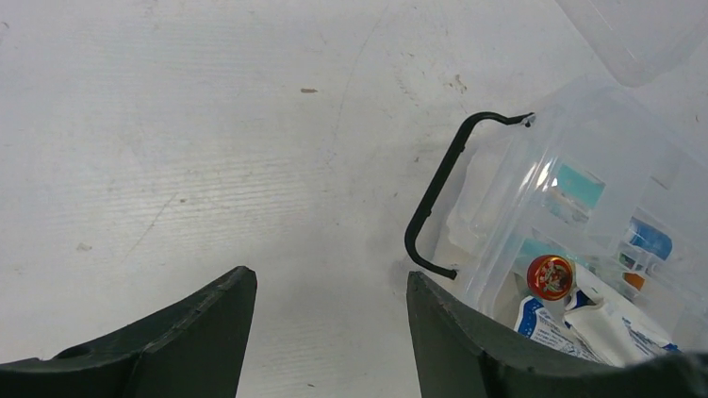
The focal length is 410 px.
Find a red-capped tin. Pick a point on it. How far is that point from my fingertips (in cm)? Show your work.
Where the fingertips would meet: at (328, 278), depth ~ 14.9 cm
Red-capped tin: at (551, 273), depth ~ 22.4 cm
Ahead = object depth - fingertip depth = 22.4 - 14.9 = 7.5 cm
Right of the fingertips ~ 12.1 cm
Down from the fingertips ~ 0.6 cm
Total distance = sqrt(ahead**2 + right**2 + down**2) = sqrt(7.5**2 + 12.1**2 + 0.6**2) = 14.2 cm
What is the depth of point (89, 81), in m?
0.276
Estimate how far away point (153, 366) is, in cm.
7.3
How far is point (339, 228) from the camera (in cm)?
31.4
